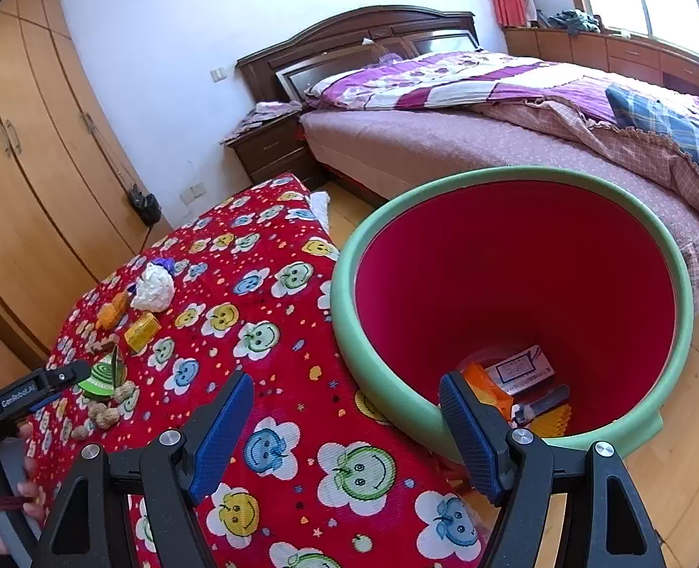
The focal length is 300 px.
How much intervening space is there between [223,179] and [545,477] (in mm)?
2196

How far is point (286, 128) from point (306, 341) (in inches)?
68.42

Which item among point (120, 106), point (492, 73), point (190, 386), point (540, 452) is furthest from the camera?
point (120, 106)

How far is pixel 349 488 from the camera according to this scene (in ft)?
0.387

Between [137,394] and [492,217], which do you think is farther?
[492,217]

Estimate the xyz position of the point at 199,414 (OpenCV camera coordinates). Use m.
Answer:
(-0.048, 0.041, 0.082)

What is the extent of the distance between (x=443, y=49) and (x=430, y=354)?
267.9 centimetres

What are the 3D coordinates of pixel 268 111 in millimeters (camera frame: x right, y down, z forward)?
(-487, -1050, 1592)

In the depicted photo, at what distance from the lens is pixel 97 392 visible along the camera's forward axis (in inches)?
8.35

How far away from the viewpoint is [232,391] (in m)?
0.096

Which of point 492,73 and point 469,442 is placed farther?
point 492,73

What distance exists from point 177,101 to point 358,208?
1412mm

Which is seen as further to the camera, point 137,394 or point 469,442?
point 137,394

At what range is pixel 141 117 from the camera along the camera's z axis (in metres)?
1.418

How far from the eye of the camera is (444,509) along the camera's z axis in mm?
104

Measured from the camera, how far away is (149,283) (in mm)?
275

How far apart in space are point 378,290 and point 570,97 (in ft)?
2.395

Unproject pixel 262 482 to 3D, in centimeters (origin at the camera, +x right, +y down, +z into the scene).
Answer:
(-4.7, 10.5, 13.2)

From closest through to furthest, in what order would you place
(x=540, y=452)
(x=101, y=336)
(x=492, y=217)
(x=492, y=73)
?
(x=540, y=452) < (x=492, y=217) < (x=101, y=336) < (x=492, y=73)

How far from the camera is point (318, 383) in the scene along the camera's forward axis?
0.163 metres

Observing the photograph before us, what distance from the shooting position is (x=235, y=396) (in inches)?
3.74

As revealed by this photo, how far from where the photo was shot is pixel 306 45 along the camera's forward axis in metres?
1.601

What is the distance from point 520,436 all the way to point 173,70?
2.253 m
